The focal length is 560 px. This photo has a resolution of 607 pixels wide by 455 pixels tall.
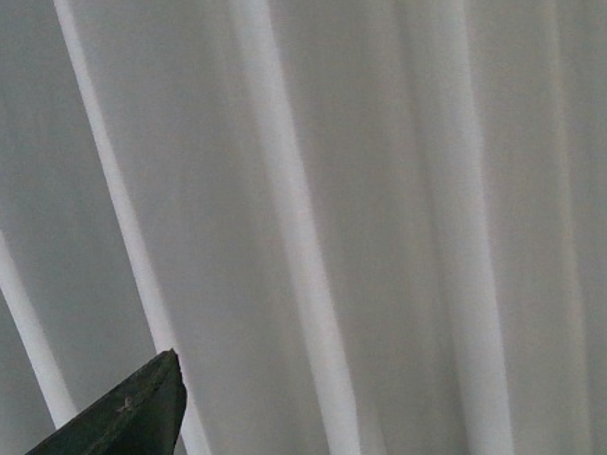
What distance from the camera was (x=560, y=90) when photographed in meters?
0.398

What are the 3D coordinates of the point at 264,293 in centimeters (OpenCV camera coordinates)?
(-3.6, 6.4, 53.7)

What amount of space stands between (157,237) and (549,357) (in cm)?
35.2

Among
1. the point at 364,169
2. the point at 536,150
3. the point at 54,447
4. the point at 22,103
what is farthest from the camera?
the point at 22,103

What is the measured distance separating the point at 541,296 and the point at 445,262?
0.083m

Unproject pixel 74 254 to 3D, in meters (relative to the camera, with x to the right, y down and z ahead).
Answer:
(-0.216, 0.026, 0.545)

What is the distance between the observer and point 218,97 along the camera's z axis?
0.472 meters

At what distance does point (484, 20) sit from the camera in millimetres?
393

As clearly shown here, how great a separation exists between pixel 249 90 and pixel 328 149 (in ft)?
0.267

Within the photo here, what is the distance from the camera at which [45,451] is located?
74mm

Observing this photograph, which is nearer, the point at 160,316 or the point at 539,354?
the point at 539,354

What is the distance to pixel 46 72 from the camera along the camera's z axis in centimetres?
48.8

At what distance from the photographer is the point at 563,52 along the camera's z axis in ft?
1.287

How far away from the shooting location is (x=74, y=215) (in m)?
0.540

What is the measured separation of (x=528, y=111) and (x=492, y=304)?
152 millimetres

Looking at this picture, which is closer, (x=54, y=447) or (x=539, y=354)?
(x=54, y=447)

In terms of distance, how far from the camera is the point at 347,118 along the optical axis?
0.438 metres

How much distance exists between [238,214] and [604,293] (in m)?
0.326

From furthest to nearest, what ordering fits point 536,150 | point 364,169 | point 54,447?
1. point 364,169
2. point 536,150
3. point 54,447

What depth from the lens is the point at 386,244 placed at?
1.546 ft

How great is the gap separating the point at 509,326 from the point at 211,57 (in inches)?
12.77

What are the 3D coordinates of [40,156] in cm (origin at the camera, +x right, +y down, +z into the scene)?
(-23.2, -6.3, 51.5)

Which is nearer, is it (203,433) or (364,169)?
(364,169)
